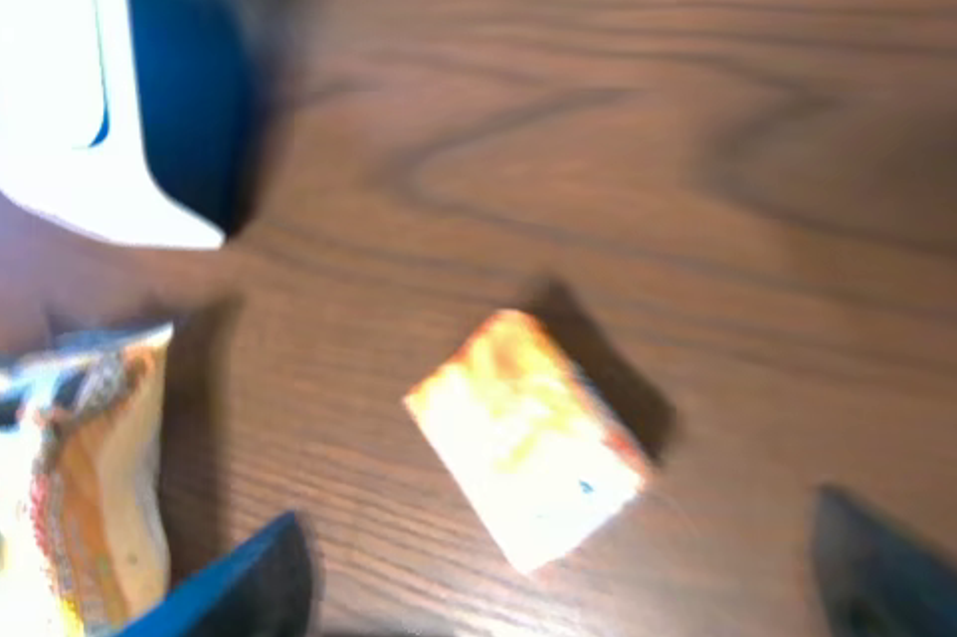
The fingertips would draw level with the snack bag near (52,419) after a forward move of 13 cm.
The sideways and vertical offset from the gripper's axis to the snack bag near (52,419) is 19 cm left and 6 cm down.
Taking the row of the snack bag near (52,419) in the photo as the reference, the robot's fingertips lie below it.
